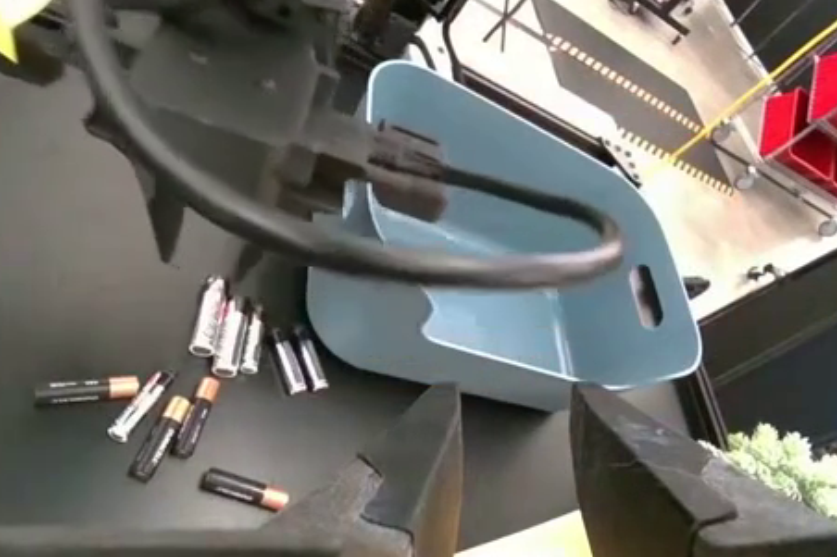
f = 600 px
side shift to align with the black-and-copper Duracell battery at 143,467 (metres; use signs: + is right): -0.159
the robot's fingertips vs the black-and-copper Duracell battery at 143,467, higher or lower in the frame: higher
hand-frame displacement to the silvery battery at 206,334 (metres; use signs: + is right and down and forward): (-0.150, +0.077, +0.216)
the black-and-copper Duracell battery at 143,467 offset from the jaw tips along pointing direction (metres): 0.145
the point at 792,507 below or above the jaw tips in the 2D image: below
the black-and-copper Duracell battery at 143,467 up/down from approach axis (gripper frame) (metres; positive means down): +0.116
